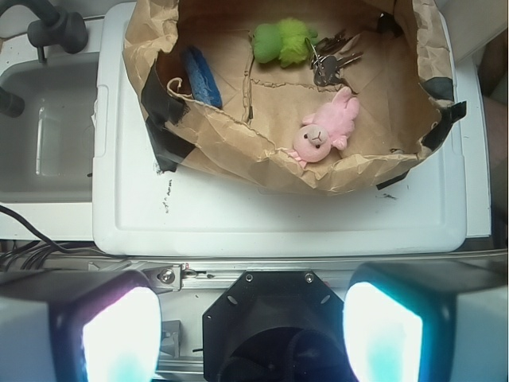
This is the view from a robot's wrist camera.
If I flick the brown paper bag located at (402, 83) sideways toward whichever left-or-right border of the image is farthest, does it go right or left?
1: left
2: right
1
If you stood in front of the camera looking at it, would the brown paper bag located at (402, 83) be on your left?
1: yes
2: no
1
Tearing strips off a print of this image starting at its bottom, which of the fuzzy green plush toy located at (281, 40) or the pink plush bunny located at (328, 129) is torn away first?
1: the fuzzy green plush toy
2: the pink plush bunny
2
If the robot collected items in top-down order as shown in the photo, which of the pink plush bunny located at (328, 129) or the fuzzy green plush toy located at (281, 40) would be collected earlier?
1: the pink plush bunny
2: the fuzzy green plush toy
2
